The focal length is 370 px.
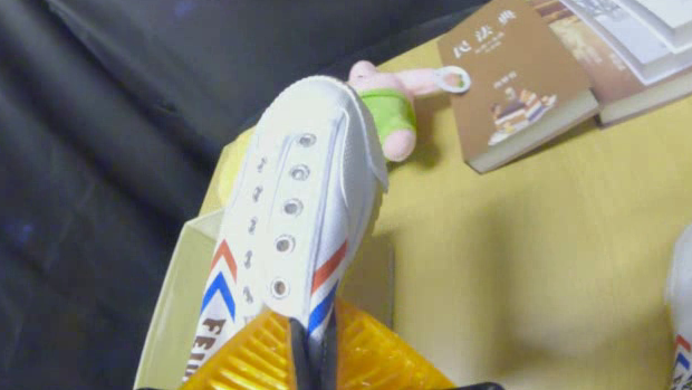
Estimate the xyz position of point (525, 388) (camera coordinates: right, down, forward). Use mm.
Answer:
(167, 208, 263)

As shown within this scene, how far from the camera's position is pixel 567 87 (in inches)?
12.36

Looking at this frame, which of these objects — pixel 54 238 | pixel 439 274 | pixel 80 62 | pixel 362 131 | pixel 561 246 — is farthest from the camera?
pixel 80 62

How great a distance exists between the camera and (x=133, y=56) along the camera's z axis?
81.9cm

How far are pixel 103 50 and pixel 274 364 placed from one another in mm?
1070

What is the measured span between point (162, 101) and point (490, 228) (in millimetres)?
951

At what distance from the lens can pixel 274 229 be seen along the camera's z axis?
14.1 cm

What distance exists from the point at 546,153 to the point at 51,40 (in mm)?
1144

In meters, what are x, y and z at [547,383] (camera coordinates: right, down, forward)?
(0.184, 0.201, 0.252)

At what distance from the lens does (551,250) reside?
12.66 inches

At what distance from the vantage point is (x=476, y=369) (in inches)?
11.97

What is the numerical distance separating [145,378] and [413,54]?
696mm

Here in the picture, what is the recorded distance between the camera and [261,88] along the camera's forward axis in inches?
36.74

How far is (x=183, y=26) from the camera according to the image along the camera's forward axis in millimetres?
764

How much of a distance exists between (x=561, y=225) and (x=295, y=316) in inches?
12.23

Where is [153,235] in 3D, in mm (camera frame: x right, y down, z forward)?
(-500, 133, 865)

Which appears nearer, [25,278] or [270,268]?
[270,268]

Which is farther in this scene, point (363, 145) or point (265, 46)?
point (265, 46)

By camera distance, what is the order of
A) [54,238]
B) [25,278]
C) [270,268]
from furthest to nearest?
[54,238], [25,278], [270,268]

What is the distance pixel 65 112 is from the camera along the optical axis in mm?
720

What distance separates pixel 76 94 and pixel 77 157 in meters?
0.202

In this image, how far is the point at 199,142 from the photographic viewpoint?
104.6 centimetres
